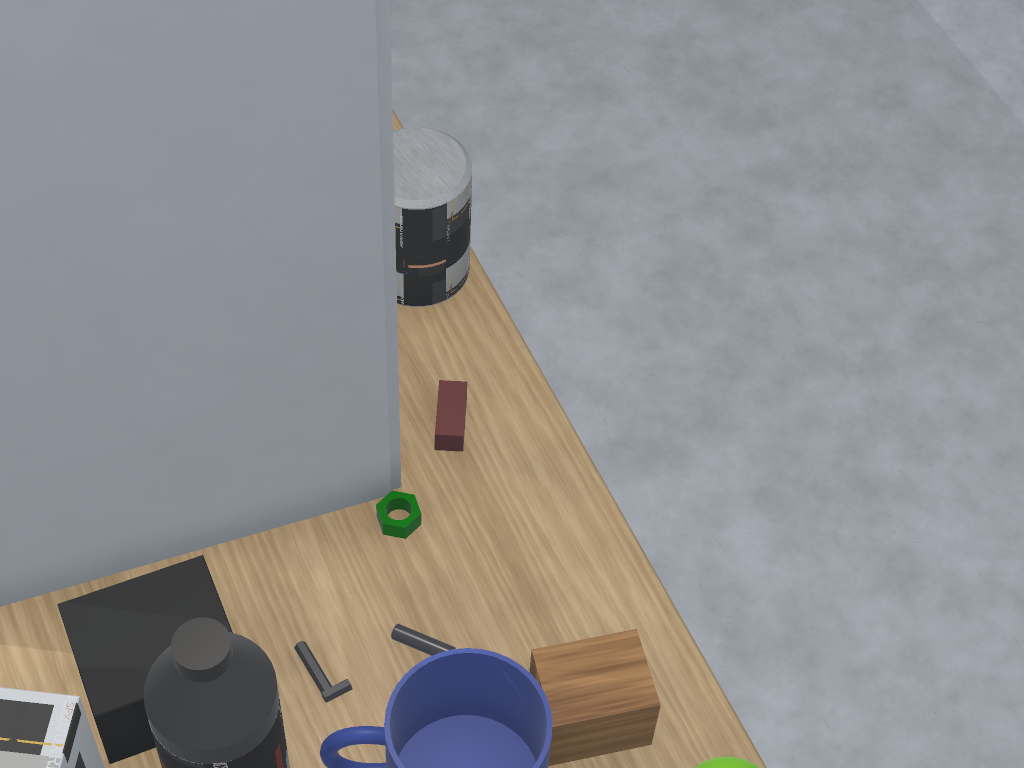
> How far away does the point at [408, 380] sit from the point where this was shot? Measure in cm.
about 121.6 cm
> Which one's further back, the bottle at [215, 701] or the nut at [398, 525]?
the nut
> Not the pixel distance, the real one: how far is the bottle at [215, 701] from the mug at [457, 717]? Measure in cm.
about 19.3 cm
> I need to know which is nearer the camera, the point at [856, 755] or the mug at [457, 717].
the mug at [457, 717]
> Estimate, in the real 3D scene, the distance from the can at [431, 215] to the nut at [398, 525]. Measure in cm.
about 20.5 cm
> Please identify which of the point at [182, 198] and the point at [337, 583] is nearest the camera.
the point at [182, 198]
